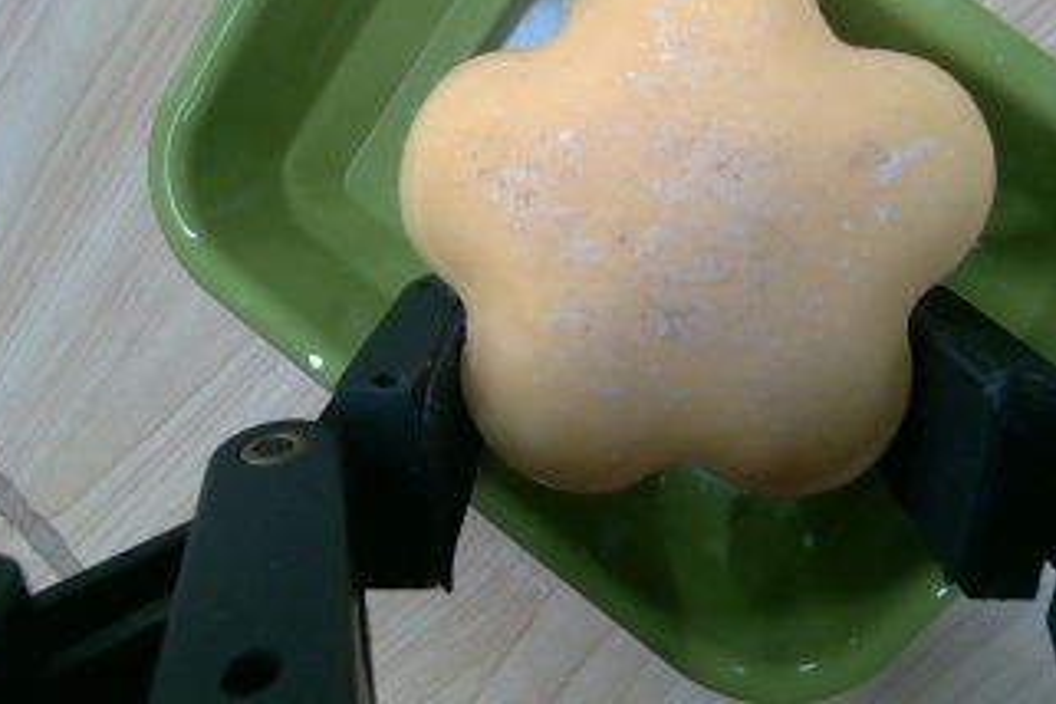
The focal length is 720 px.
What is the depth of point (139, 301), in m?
0.15
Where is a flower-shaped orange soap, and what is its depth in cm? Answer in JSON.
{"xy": [699, 182], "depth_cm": 6.7}
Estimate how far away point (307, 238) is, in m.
0.11
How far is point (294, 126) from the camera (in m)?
0.11
